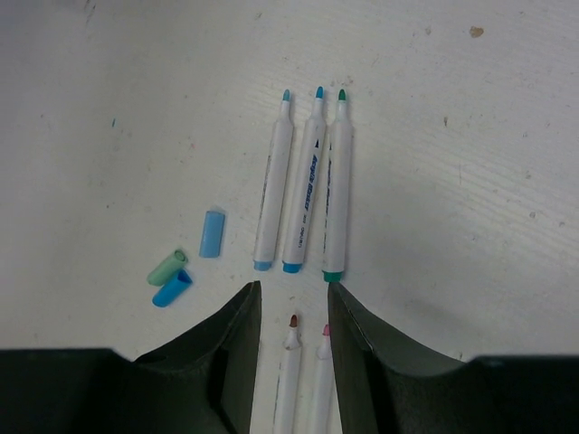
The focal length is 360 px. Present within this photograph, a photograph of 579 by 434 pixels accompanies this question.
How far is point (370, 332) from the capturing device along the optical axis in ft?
0.289

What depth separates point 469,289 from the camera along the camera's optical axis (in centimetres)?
19.3

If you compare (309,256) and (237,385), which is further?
(309,256)

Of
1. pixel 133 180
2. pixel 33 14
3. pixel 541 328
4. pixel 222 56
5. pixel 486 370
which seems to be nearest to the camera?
pixel 486 370

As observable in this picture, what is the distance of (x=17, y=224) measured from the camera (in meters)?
0.309

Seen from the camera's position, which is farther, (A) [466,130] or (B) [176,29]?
(B) [176,29]

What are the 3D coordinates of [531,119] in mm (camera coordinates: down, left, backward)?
(-52, -120, -179)

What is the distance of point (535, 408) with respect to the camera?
3.1cm

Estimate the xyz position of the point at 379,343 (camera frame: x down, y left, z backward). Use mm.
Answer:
(27, -19, -80)

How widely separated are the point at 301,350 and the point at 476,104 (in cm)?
17.6

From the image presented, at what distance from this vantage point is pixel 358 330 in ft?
0.300

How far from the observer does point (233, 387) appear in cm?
8.7

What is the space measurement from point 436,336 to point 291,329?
0.279 feet

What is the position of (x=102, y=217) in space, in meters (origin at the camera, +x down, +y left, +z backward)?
(-0.004, 0.152, -0.276)

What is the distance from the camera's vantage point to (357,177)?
210mm

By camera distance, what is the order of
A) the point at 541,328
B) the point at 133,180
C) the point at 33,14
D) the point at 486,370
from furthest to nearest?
1. the point at 33,14
2. the point at 133,180
3. the point at 541,328
4. the point at 486,370

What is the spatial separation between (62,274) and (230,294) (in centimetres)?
15.9

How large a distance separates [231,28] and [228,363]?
0.726 feet

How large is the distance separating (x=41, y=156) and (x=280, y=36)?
0.742 feet

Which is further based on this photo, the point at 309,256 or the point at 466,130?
the point at 309,256

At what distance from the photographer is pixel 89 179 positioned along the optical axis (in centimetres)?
27.9

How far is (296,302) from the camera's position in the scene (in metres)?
0.227

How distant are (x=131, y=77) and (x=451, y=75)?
21.8 centimetres
